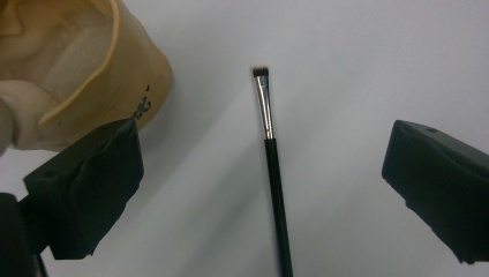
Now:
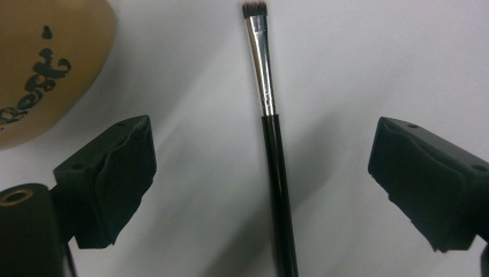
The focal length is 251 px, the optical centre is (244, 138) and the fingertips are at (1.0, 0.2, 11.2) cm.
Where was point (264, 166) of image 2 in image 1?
[266, 175]
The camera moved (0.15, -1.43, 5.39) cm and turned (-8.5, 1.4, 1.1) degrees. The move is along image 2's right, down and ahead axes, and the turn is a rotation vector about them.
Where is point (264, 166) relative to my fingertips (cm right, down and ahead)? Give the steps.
Same point in image 1: (266, 175)
Lens distortion: small
Corrected for the turn = (266, 175) rotated by (8.5, -1.4, -1.1) degrees = (260, 137)
Parallax in y = 137 − 166 = -29 px
Pixels from centre = 137 − 138 = -1 px
Depth = (focal length × move down − pixels from centre × move ahead) ÷ parallax = (251 × (-1.43) − (-1) × 5.39) ÷ (-29) = (-358.93 − (-5.39)) ÷ (-29) = -353.54 ÷ (-29) = 12.2 cm
Right of the camera = (x − centre x) × depth ÷ focal length = (264 − 244) × 12.2 ÷ 251 = 1.0 cm
Down from the camera = (y − centre y) × depth ÷ focal length = (166 − 138) × 12.2 ÷ 251 = 1.4 cm
Offset = (right, down, depth) − fingertips = (1.0, 1.4, 12.2) − (1.0, 0.2, 11.2) = (0.0, 1.2, 1.0) cm
Between the fingers? maybe
